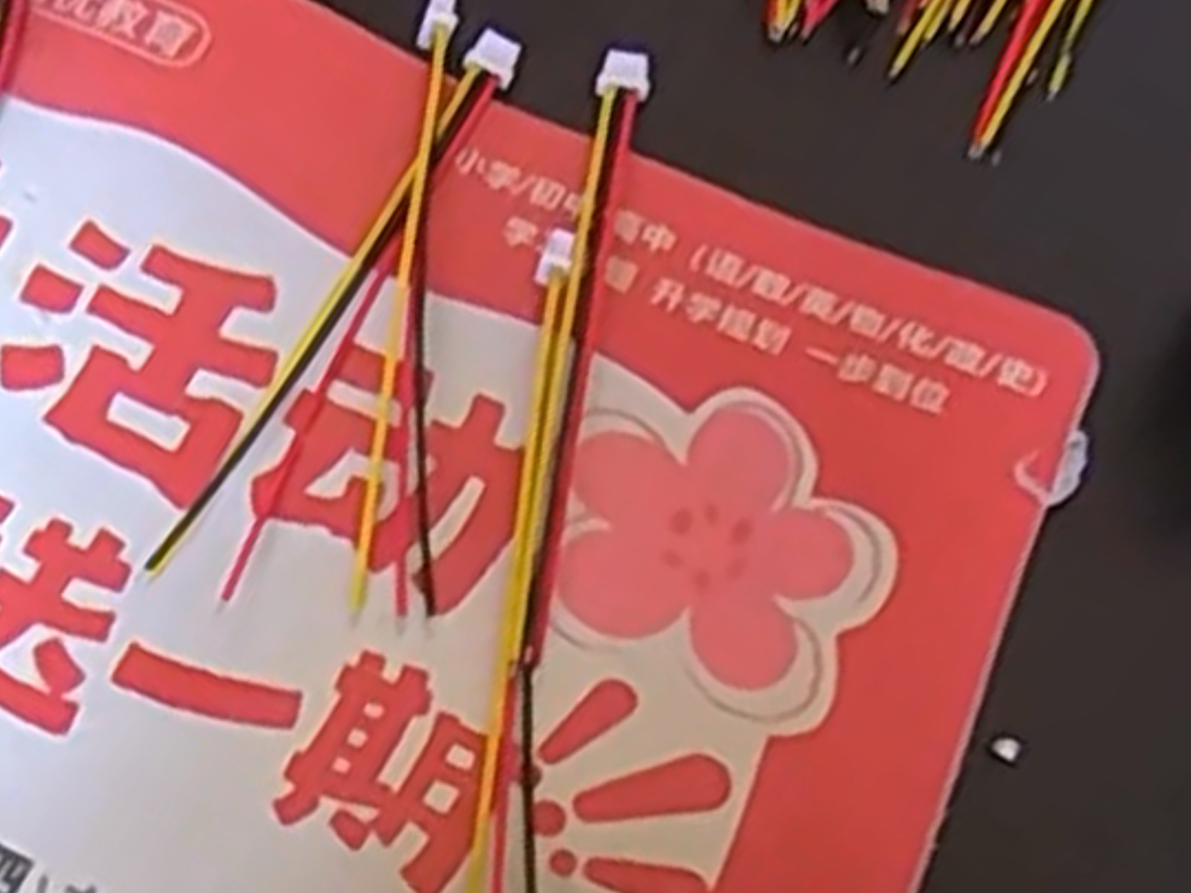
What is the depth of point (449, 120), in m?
0.172
